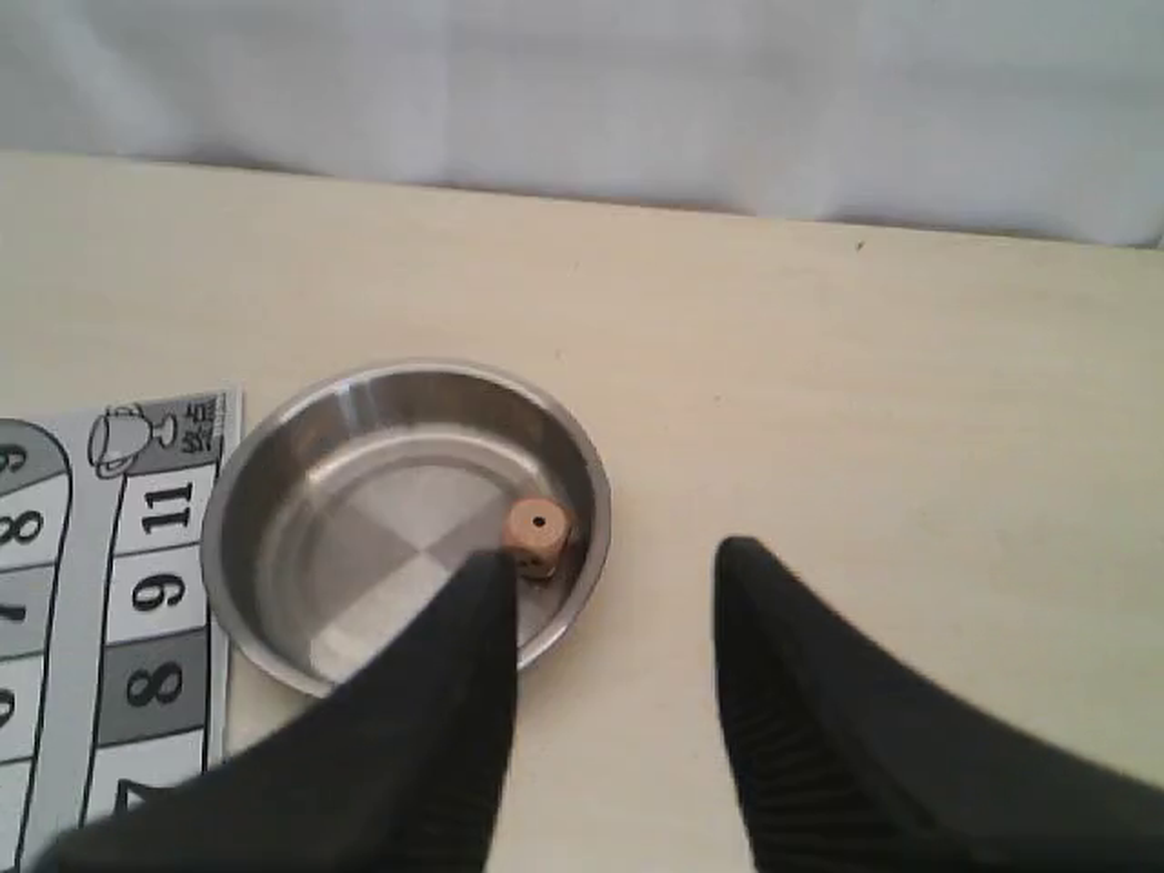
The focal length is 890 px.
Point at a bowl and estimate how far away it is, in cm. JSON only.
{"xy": [353, 501], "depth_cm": 45.8}
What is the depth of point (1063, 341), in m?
0.550
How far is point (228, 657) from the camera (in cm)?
40.7
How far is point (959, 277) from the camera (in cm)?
58.4
